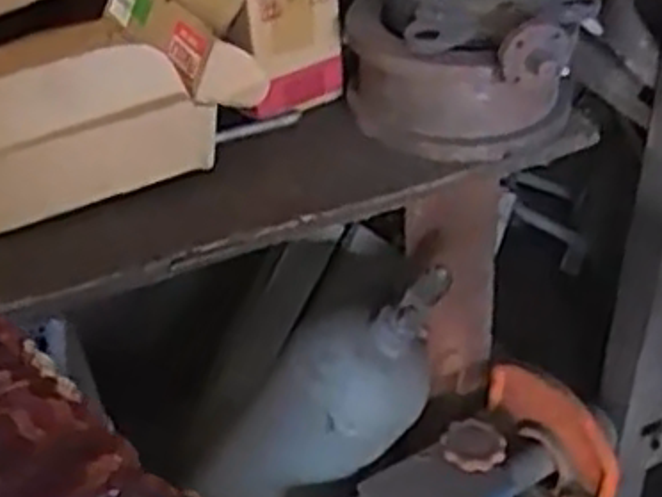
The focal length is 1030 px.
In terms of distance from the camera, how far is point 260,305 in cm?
129.1

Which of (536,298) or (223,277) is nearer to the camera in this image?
(223,277)

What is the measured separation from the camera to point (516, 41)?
850mm

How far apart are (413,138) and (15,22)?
0.473 m

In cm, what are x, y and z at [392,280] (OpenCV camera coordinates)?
(7.1, 3.7, 120.2)

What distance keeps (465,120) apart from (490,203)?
0.117 meters

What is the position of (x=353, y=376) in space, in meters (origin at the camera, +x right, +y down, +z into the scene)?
(0.023, 0.131, 1.062)

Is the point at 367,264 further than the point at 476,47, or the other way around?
the point at 367,264

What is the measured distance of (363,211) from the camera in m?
0.930

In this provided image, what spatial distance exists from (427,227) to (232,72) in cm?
29.5

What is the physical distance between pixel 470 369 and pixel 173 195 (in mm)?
465

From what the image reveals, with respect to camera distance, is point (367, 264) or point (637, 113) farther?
point (367, 264)

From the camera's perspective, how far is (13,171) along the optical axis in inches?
36.93

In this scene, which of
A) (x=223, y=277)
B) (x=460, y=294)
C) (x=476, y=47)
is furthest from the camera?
(x=223, y=277)

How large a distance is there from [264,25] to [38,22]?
303 millimetres

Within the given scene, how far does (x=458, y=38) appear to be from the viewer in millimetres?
922

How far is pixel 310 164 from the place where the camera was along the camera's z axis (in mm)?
962

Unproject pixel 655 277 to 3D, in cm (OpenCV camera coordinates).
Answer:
(31.2, 2.7, 99.5)

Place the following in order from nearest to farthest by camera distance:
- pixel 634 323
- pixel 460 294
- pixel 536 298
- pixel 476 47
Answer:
1. pixel 476 47
2. pixel 634 323
3. pixel 460 294
4. pixel 536 298

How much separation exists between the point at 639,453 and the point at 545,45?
52.0 cm

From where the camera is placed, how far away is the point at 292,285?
50.28 inches

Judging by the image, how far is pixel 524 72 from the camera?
0.886 meters

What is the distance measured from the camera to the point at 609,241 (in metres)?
1.330
